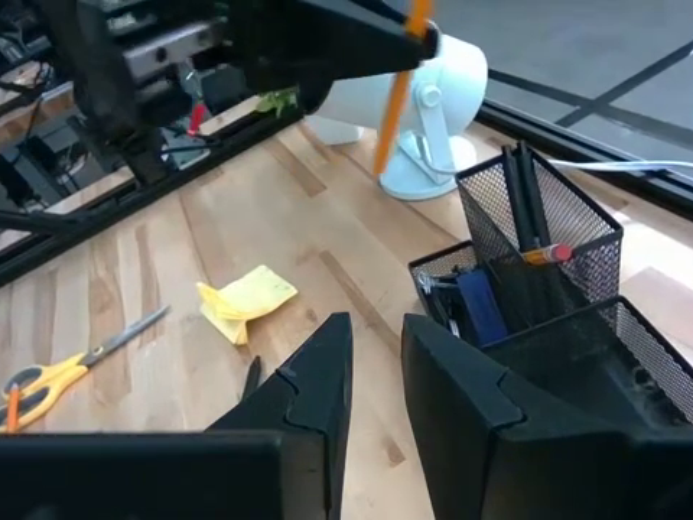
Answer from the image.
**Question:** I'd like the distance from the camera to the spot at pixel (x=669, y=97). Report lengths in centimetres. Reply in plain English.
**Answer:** The spot at pixel (x=669, y=97) sits 179.4 cm from the camera.

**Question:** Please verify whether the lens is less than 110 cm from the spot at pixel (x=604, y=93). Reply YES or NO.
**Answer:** NO

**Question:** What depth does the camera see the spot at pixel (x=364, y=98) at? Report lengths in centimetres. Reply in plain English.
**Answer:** The spot at pixel (x=364, y=98) sits 38.5 cm from the camera.

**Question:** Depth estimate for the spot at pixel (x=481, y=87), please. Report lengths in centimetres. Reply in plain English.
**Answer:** The distance between the lens and the spot at pixel (x=481, y=87) is 42.4 cm.

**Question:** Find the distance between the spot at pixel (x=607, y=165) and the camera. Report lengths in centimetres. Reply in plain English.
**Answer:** From where the picture was taken, the spot at pixel (x=607, y=165) is about 38.1 cm away.

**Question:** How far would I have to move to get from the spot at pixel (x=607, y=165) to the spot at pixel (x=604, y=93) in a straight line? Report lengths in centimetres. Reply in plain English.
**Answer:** Taking depth into account, the spot at pixel (x=607, y=165) and the spot at pixel (x=604, y=93) are 189.3 cm apart.

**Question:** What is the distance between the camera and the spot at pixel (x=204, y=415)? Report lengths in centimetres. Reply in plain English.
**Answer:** The camera sees the spot at pixel (x=204, y=415) at a depth of 37.0 cm.

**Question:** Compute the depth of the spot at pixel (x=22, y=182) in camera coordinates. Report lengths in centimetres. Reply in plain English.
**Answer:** The spot at pixel (x=22, y=182) appears at a camera distance of 154.8 cm.

